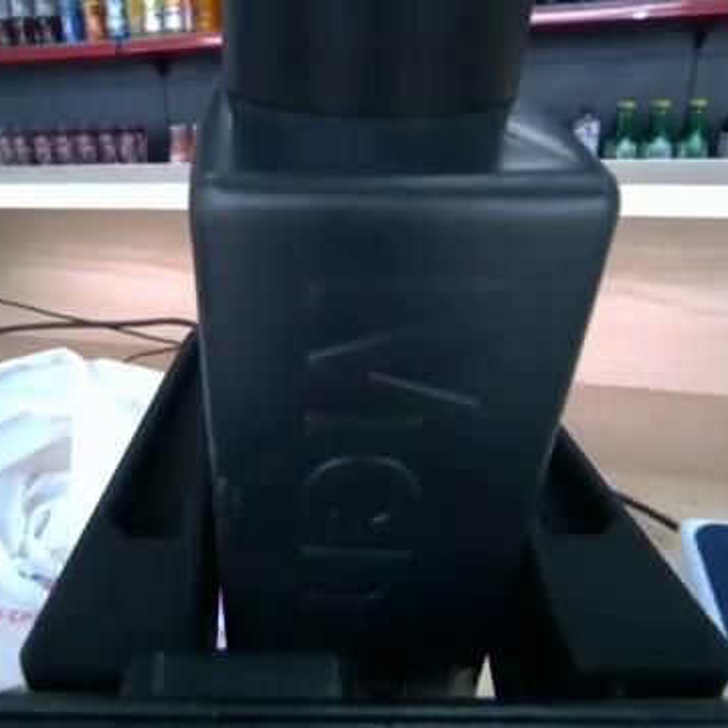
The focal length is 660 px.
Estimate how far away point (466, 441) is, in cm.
6.7
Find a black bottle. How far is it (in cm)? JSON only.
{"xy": [403, 201], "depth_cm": 5.4}
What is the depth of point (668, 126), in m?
1.666
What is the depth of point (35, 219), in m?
0.642
